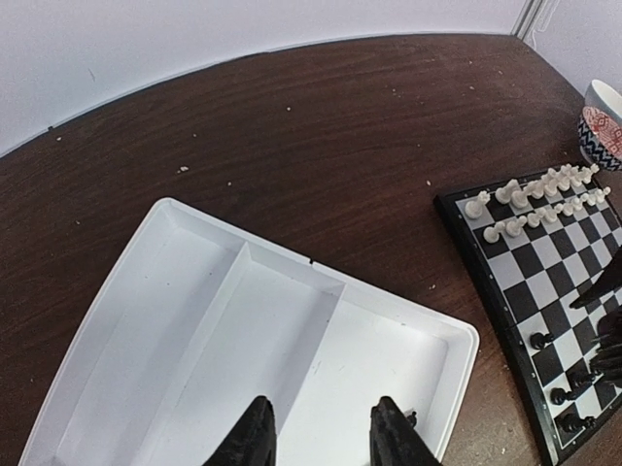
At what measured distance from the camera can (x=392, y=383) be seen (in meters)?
0.230

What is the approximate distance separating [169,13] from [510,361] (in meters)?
0.536

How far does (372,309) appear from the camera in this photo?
0.248 metres

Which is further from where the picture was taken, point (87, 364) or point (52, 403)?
point (87, 364)

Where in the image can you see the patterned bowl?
[603, 120]

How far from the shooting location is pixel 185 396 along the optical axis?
21.2 cm

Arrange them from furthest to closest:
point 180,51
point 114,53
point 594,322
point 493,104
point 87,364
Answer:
point 493,104 → point 180,51 → point 114,53 → point 594,322 → point 87,364

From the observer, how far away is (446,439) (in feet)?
0.587

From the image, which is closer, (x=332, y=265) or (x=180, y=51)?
(x=332, y=265)

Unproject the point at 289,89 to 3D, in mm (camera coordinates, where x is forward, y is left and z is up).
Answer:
(375, 38, 189)

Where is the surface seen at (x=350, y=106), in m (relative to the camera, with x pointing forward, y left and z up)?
(0.367, -0.037, 0.162)

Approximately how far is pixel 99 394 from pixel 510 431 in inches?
13.49

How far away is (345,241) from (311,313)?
0.236 ft

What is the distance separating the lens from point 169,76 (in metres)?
0.383

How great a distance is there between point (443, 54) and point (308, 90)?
0.265m

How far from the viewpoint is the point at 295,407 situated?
0.218 meters

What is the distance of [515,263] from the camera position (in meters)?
0.270

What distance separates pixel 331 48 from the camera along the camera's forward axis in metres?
0.431
